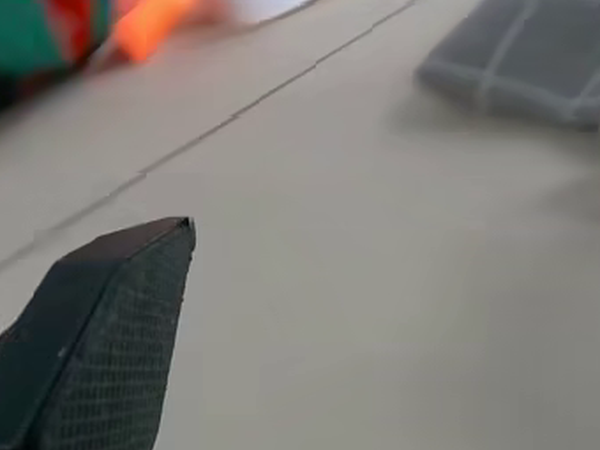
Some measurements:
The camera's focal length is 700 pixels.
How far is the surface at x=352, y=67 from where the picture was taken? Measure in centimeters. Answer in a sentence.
Its depth is about 29.4 cm.
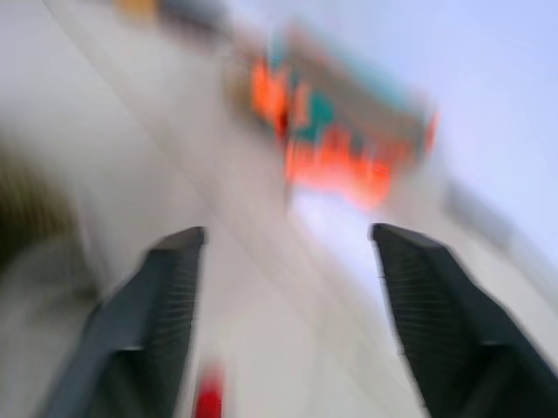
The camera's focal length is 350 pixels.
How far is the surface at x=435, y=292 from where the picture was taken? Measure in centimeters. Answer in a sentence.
Its depth is about 6.9 cm.
